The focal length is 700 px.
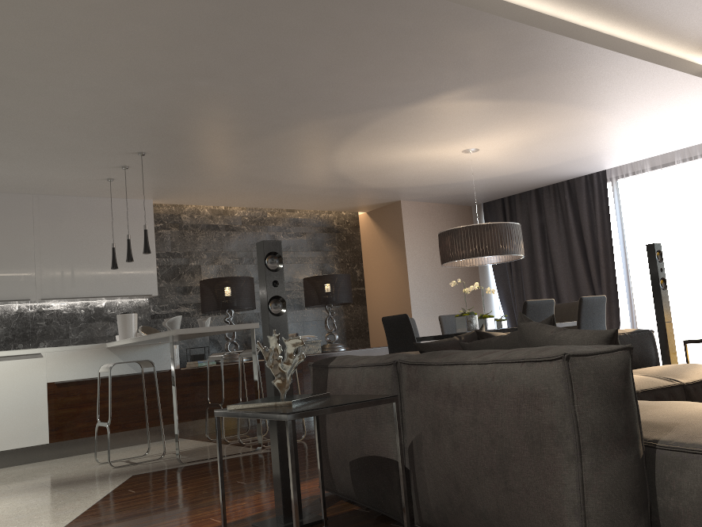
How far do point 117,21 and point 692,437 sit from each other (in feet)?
10.8

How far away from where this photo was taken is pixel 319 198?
27.4ft

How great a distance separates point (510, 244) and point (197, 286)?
382 cm

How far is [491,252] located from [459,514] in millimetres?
4032

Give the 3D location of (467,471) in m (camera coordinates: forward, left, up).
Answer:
(2.28, -0.38, -0.68)

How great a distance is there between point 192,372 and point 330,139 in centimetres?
295

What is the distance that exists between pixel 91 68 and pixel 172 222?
405 centimetres

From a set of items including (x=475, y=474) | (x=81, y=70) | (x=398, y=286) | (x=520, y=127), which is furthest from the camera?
(x=398, y=286)

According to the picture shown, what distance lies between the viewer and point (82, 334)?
7.51 m

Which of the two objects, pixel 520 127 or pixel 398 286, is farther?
pixel 398 286

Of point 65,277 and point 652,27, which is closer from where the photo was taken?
point 652,27

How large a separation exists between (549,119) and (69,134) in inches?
150

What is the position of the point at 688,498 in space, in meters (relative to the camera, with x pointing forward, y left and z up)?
(1.84, -0.93, -0.65)

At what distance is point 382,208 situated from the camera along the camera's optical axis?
9165mm

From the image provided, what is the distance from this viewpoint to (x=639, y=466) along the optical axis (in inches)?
75.7

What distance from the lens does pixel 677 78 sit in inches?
197

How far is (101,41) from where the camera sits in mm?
3901

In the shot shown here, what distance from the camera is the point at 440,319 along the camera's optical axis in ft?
24.1

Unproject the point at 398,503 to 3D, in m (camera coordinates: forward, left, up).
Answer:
(2.84, -0.20, -0.98)

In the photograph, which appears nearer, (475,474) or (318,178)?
(475,474)

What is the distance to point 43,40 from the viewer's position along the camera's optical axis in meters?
3.86

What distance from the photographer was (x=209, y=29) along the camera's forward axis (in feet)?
12.5

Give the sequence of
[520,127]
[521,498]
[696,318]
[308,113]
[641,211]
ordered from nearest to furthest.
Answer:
[521,498] < [308,113] < [520,127] < [696,318] < [641,211]
